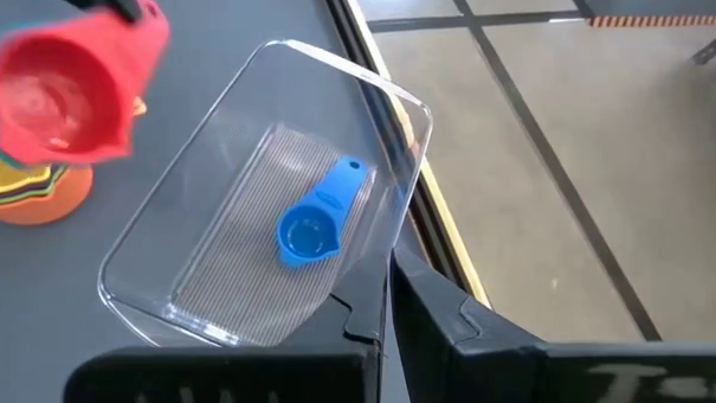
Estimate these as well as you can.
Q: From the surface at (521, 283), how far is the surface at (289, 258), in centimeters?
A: About 111.4 cm
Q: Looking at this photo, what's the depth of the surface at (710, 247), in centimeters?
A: About 146.1 cm
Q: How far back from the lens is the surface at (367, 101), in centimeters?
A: About 41.4 cm
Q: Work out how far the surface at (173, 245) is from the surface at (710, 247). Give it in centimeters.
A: About 190.8 cm
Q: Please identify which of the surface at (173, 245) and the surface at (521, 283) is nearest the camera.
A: The surface at (173, 245)
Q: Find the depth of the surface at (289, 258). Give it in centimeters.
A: About 31.3 cm
